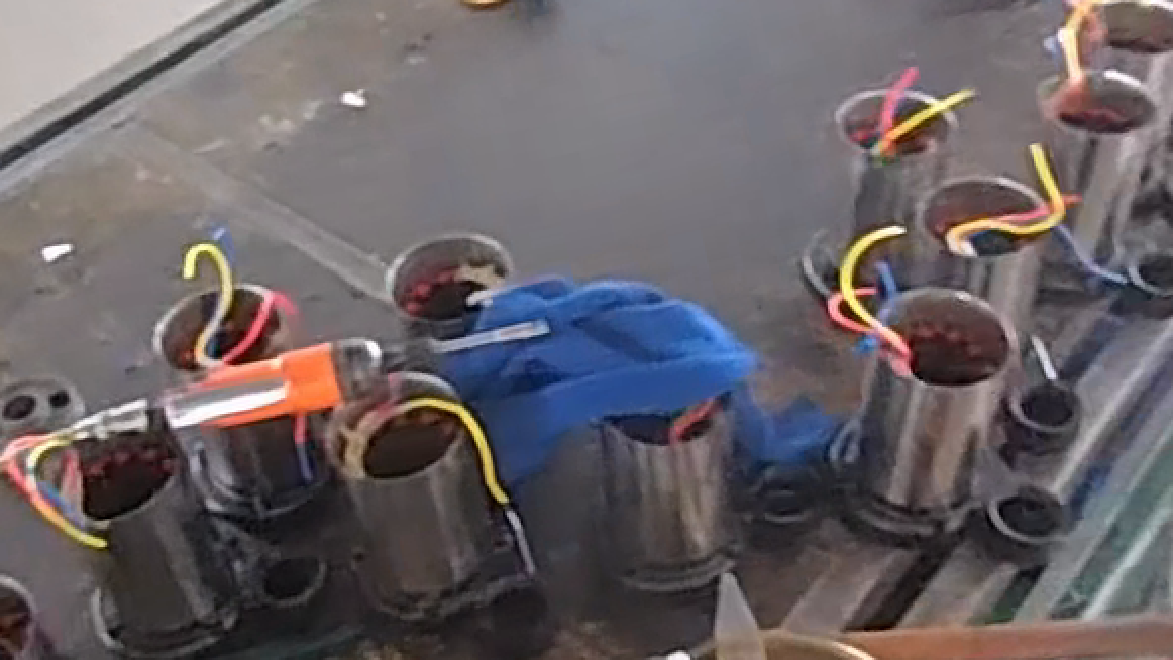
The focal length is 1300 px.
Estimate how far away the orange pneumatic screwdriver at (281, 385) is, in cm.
85.7
